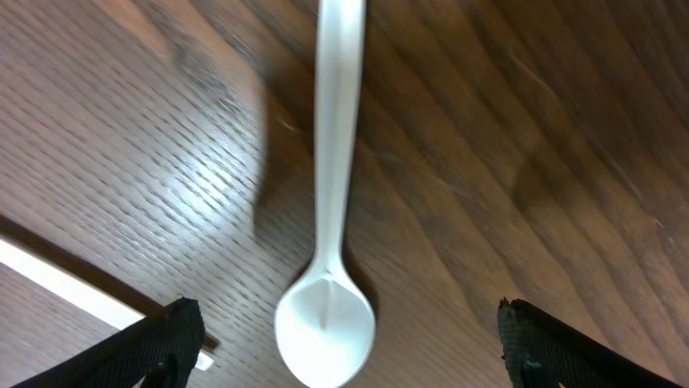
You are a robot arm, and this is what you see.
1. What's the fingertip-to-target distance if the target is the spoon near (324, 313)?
Distance from the claw tips to the spoon near (324, 313) is estimated at 38 mm.
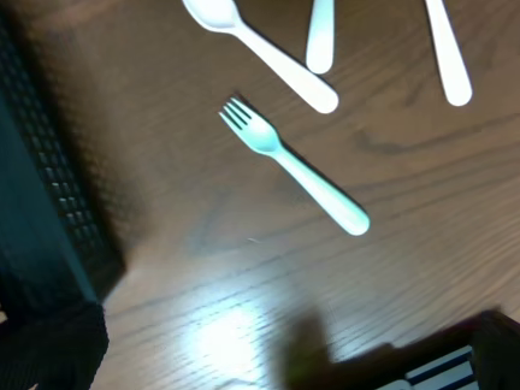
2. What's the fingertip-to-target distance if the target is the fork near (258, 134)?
Distance from the claw tips to the fork near (258, 134) is estimated at 253 mm.
